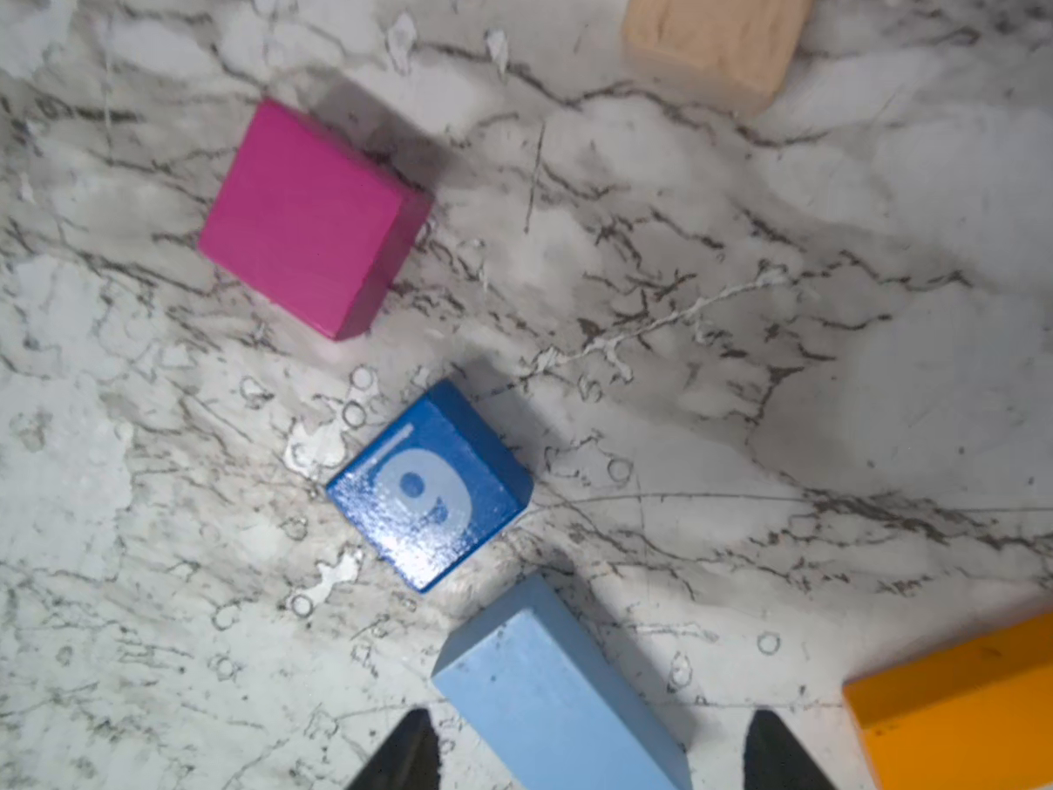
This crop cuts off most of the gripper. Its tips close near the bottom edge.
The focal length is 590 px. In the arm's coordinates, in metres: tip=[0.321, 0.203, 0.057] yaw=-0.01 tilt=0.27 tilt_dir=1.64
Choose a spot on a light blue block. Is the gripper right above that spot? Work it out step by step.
Light blue block: at (523, 674)
Spot straight below the gripper: (593, 601)
Gap right in the image ≈ -0.015 m
Gap up in the image ≈ -0.008 m
Image right, in the arm's axes = (cos(yaw), sin(yaw)) = (cos(-0.01), sin(-0.01)) = (1.000, -0.010)
Image up, in the arm's axes = (-sin(yaw), cos(yaw)) = (0.010, 1.000)
Move = gap right × image right + gap up × image up = -0.015 × (1.000, -0.010) + (-0.008) × (0.010, 1.000) = (-0.015, -0.008) m
Goal = tip + move = (0.321, 0.203) + (-0.015, -0.008) = (0.306, 0.195) m
Distance to move = √((-0.015)² + (-0.008)²) = 0.017 m
Lined up (within 0.02 m)? 0.017 < 0.02, so yes
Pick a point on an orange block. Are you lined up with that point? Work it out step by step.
Orange block: at (1016, 710)
Spot straight below the gripper: (593, 601)
Gap right in the image ≈ 0.091 m
Gap up in the image ≈ -0.016 m
Image right, in the arm's axes = (cos(yaw), sin(yaw)) = (cos(-0.01), sin(-0.01)) = (1.000, -0.010)
Image up, in the arm's axes = (-sin(yaw), cos(yaw)) = (0.010, 1.000)
Move = gap right × image right + gap up × image up = 0.091 × (1.000, -0.010) + (-0.016) × (0.010, 1.000) = (0.091, -0.017) m
Goal = tip + move = (0.321, 0.203) + (0.091, -0.017) = (0.412, 0.186) m
Distance to move = √(0.091² + (-0.017)²) = 0.093 m
Lined up (within 0.02 m)? 0.093 ≥ 0.02, so no
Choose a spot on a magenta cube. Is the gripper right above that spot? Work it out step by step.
Magenta cube: at (314, 223)
Spot straight below the gripper: (593, 601)
Gap right in the image ≈ -0.050 m
Gap up in the image ≈ 0.080 m
Image right, in the arm's axes = (cos(yaw), sin(yaw)) = (cos(-0.01), sin(-0.01)) = (1.000, -0.010)
Image up, in the arm's axes = (-sin(yaw), cos(yaw)) = (0.010, 1.000)
Move = gap right × image right + gap up × image up = -0.050 × (1.000, -0.010) + 0.080 × (0.010, 1.000) = (-0.049, 0.081) m
Goal = tip + move = (0.321, 0.203) + (-0.049, 0.081) = (0.272, 0.284) m
Distance to move = √((-0.049)² + 0.081²) = 0.095 m
Lined up (within 0.02 m)? 0.095 ≥ 0.02, so no
